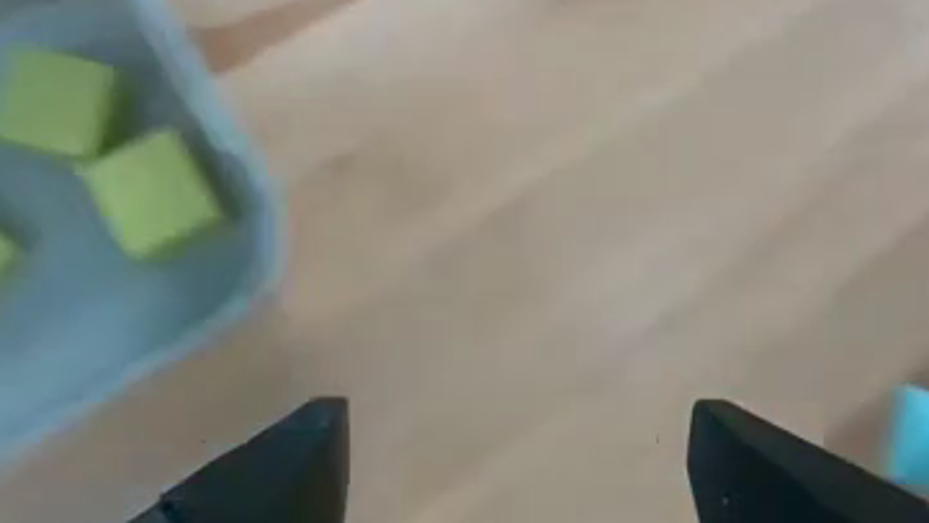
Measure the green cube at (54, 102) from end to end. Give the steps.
Actual span ≈ 3.4 cm
Edges: (1, 87), (115, 120)
Apparent span = √((115 - 1)² + (120 - 87)²) = 119 px
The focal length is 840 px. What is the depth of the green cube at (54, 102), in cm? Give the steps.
Distance = focal length · actual span / apparent span = 840 · 3.4 / 119 = 24.0 cm
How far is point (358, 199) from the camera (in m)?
0.28
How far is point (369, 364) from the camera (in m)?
0.28
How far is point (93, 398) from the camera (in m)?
0.26
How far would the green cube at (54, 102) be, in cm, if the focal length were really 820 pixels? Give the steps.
Distance = focal length · actual span / apparent span = 820 · 3.4 / 119 = 23.4 cm
